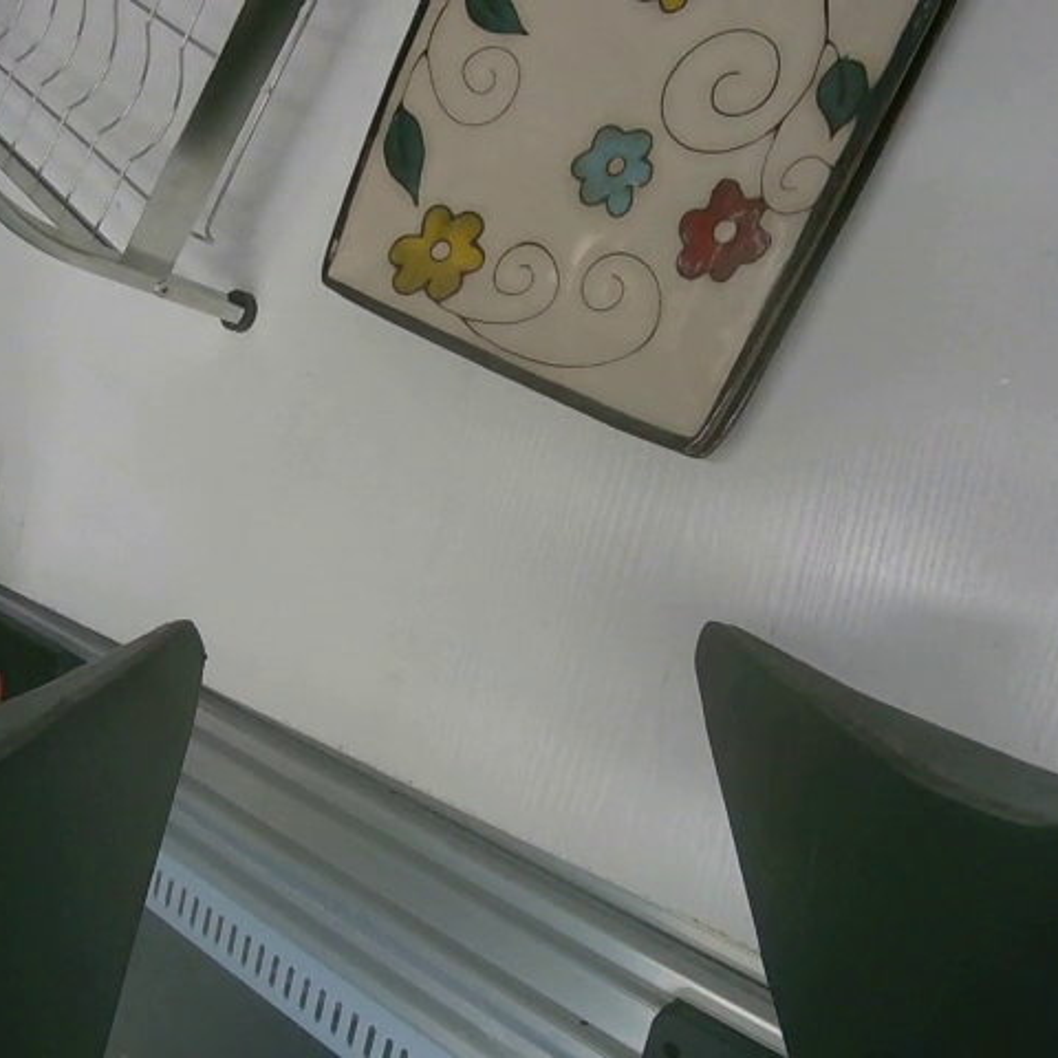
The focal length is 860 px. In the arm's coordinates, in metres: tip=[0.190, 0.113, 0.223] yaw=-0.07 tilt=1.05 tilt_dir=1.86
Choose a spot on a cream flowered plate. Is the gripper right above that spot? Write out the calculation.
Cream flowered plate: pixel (602, 192)
Spot straight below the gripper: (741, 615)
Error right in the image ≈ -0.045 m
Error up in the image ≈ 0.170 m
Image right, in the arm's axes = (cos(yaw), sin(yaw)) = (cos(-0.07), sin(-0.07)) = (0.998, -0.070)
Image up, in the arm's axes = (-sin(yaw), cos(yaw)) = (0.070, 0.998)
Move = error right · image right + error up · image up = -0.045 · (0.998, -0.070) + 0.170 · (0.070, 0.998) = (-0.033, 0.173) m
New position = tip + move = (0.190, 0.113) + (-0.033, 0.173) = (0.157, 0.286) m
Length of the move = √((-0.033)² + 0.173²) = 0.176 m
Lined up (within 0.02 m)? 0.176 ≥ 0.02, so no
